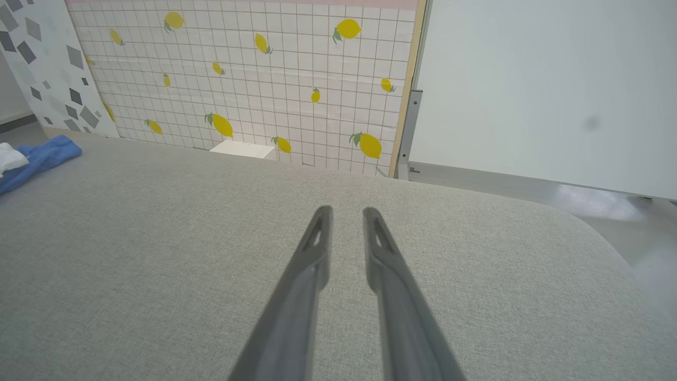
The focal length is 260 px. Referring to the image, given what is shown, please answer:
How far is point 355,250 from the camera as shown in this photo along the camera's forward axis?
298 millimetres

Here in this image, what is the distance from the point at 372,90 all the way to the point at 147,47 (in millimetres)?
833

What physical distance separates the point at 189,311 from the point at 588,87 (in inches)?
48.56

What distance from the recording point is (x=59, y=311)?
0.22 meters

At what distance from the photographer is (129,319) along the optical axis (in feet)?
0.73

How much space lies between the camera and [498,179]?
1.09 metres

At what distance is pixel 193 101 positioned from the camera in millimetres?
1003

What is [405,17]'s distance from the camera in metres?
0.72

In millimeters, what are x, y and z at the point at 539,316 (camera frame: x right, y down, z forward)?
(191, 121, 242)

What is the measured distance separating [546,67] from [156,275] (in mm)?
1160

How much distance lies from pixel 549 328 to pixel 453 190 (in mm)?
241

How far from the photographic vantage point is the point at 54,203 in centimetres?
33.9

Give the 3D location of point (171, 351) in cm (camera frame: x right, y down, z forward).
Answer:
(-13.5, 13.1, 20.5)

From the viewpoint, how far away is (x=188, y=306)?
9.24 inches

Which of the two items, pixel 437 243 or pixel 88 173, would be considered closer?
pixel 437 243

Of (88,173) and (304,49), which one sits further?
(304,49)

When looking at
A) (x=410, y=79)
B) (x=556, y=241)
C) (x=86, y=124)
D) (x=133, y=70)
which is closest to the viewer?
(x=556, y=241)

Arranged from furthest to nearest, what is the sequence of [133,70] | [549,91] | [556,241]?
[133,70] > [549,91] > [556,241]

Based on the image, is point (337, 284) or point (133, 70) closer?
point (337, 284)

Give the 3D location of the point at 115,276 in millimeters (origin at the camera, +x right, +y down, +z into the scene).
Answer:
(-223, 88, 254)

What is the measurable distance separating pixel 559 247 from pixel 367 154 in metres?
0.69

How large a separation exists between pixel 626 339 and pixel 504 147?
0.93 meters

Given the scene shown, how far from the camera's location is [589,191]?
102.7 cm
